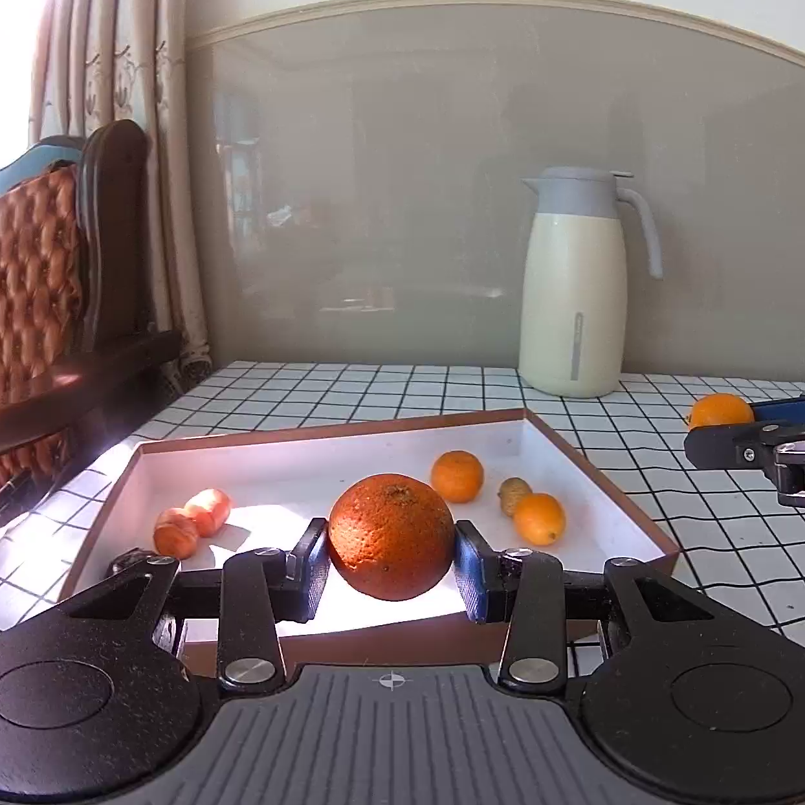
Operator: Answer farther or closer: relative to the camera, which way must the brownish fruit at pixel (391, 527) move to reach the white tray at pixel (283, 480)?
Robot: Farther
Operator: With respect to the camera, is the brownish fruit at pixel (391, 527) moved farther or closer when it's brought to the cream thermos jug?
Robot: Farther
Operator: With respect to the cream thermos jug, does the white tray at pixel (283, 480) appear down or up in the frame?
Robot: Down
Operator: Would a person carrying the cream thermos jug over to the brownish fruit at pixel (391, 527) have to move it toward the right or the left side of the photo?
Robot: Left
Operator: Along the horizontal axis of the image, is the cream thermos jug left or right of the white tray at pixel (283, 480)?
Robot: Right
